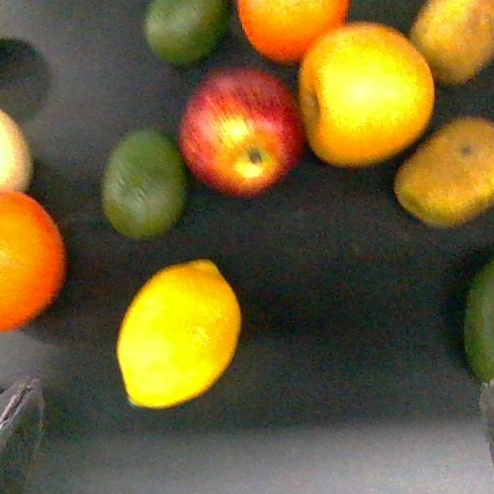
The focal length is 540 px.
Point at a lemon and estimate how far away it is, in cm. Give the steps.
Pixel: (179, 332)
Opposite edges: (162, 269), (194, 397)
Size in the image = sqrt((194 - 162)^2 + (397 - 269)^2) = 132 px
Physical size: about 7.8 cm
Depth = focal length * physical size / size in the image = 540 * 7.8 / 132 = 31.9 cm
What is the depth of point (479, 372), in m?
0.288
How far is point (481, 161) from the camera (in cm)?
31.3
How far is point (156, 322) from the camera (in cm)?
30.3
